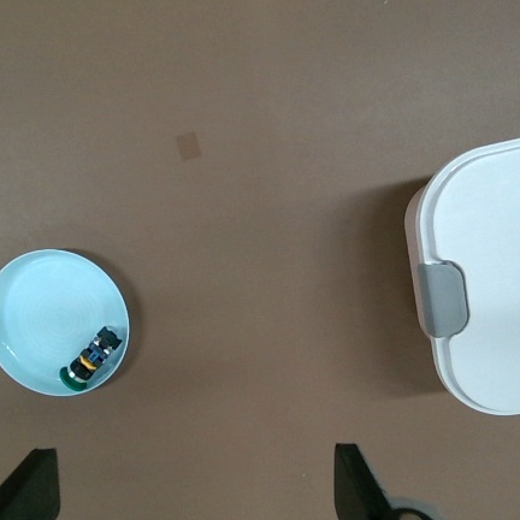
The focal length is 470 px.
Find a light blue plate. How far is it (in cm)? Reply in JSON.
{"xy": [49, 301], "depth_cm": 58.3}
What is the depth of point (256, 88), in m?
0.525
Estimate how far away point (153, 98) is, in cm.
53.6
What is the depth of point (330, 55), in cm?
51.4
